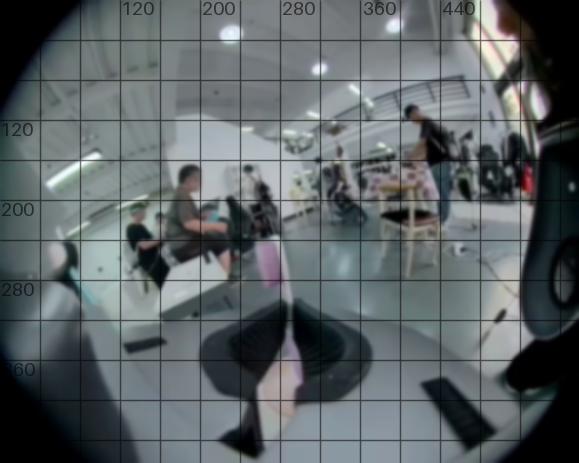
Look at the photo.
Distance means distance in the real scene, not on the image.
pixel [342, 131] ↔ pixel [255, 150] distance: 3.45m
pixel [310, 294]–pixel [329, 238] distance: 1.17m
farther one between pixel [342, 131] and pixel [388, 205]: pixel [342, 131]
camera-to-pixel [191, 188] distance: 1.10m
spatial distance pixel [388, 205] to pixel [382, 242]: 0.44m
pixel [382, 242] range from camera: 1.16m
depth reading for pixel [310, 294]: 1.01m
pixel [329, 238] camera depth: 2.02m
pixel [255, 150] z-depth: 3.55m
